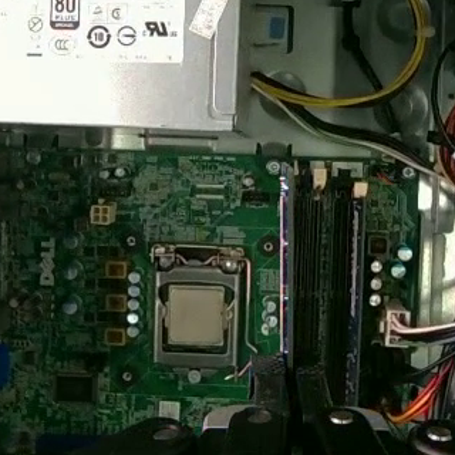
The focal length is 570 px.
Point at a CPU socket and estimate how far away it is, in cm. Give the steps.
Position in the image: (198, 277)
Edges: (196, 367), (200, 246)
Size in the image = sqrt((200 - 196)**2 + (367 - 246)**2) = 121 px
True size ~ 6.5 cm
Depth = focal length * true size / size in the image = 570 * 6.5 / 121 = 30.6 cm
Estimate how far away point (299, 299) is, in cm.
29.9
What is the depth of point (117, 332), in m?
0.305
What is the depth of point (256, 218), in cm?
30.6
